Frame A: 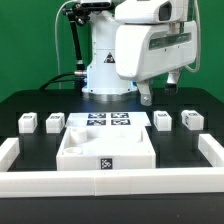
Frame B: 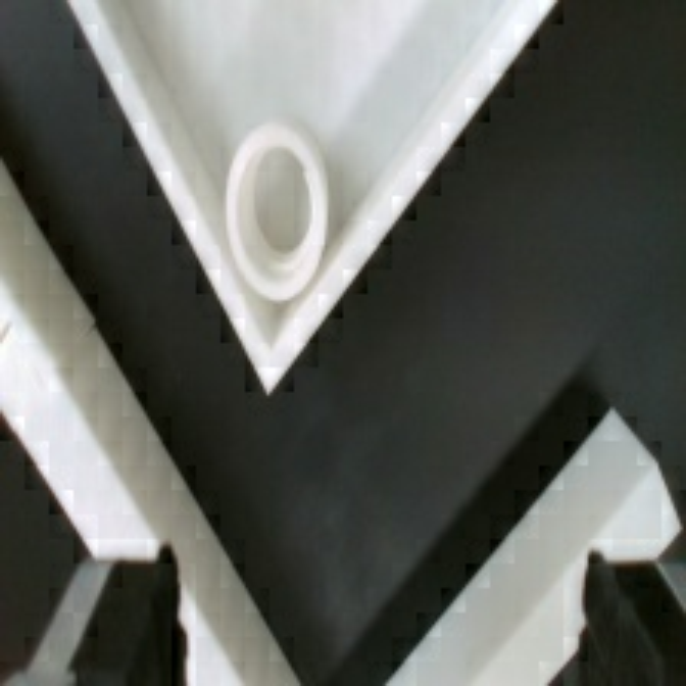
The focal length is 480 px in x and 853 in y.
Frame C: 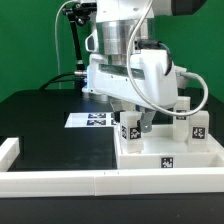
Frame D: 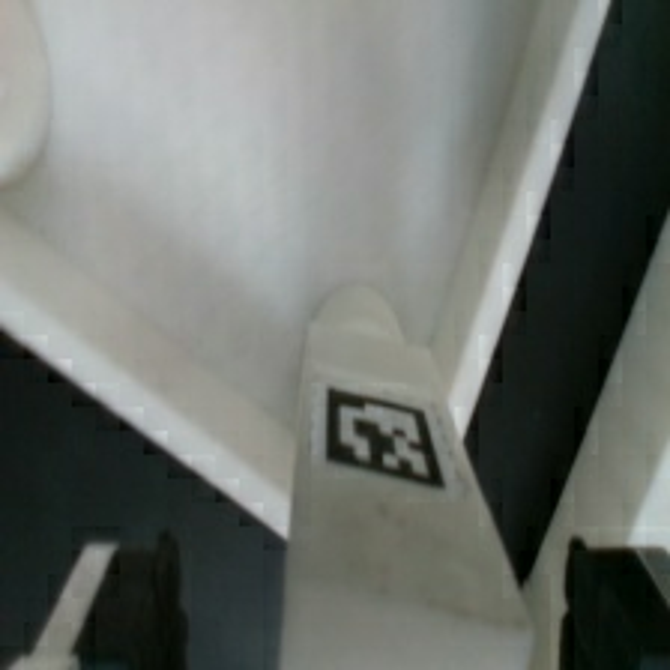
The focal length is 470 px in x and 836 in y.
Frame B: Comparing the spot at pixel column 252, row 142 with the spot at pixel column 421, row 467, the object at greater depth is the spot at pixel column 421, row 467.
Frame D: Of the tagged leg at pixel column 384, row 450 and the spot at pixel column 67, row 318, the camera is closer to the tagged leg at pixel column 384, row 450.
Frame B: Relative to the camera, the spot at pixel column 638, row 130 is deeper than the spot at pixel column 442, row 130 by 3.3 cm.
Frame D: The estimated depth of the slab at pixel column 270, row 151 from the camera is 13.8 cm.
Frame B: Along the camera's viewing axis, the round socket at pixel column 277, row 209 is 18.2 cm out.
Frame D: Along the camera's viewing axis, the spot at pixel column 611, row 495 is 14.1 cm out.
